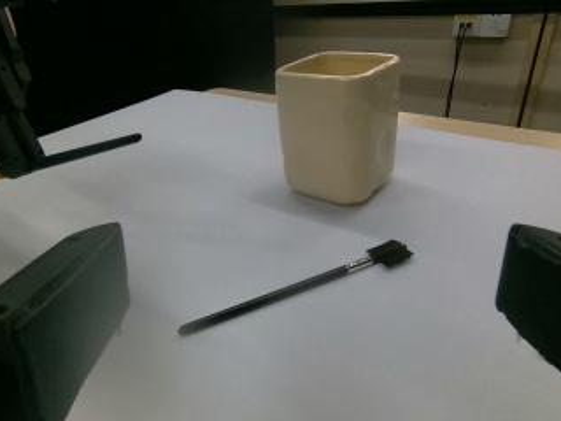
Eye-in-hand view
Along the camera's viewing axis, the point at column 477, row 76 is 136 cm out.
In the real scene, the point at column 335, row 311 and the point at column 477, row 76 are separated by 142 cm, point to point.
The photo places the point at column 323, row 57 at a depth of 34 cm.
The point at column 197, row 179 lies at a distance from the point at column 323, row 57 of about 17 cm.
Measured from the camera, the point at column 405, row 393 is 18 cm away.
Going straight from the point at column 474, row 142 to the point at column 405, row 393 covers 32 cm.
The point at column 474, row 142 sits 42 cm from the camera.
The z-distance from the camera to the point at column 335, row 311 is 23 cm.
